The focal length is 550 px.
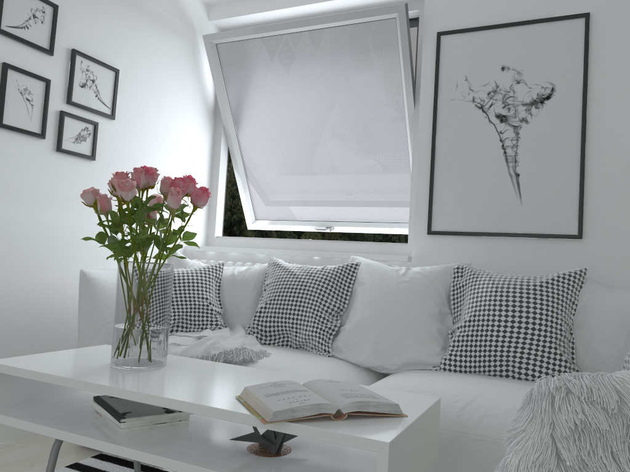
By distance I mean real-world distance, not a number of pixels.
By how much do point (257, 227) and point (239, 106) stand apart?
856mm

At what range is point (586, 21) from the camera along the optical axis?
2569 millimetres

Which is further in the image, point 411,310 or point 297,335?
point 297,335

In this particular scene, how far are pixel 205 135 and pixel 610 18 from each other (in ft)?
7.71

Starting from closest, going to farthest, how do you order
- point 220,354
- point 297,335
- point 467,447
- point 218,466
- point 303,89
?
point 218,466
point 467,447
point 220,354
point 297,335
point 303,89

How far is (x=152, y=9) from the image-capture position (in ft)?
10.1

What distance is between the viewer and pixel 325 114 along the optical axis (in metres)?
3.32

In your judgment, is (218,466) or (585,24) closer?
(218,466)

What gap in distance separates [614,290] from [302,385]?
141cm

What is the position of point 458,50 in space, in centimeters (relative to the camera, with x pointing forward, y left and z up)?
(282, -74, 96)

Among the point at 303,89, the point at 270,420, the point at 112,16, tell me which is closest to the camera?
the point at 270,420

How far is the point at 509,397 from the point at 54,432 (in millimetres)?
1347

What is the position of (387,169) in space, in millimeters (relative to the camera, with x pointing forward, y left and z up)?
(3316, -439, 402)

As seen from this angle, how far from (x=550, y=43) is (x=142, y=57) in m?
2.13

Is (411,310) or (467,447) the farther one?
(411,310)

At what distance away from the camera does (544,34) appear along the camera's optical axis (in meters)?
2.65

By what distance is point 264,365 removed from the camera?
2100 mm

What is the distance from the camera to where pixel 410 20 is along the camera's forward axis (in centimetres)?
322

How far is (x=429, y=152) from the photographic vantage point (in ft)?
9.38

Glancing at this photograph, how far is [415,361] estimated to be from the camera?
2197 millimetres

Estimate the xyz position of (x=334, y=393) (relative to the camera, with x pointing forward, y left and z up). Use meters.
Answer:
(1.27, -0.05, -0.36)

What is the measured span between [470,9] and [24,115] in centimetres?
221

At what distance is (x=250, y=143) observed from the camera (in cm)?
363
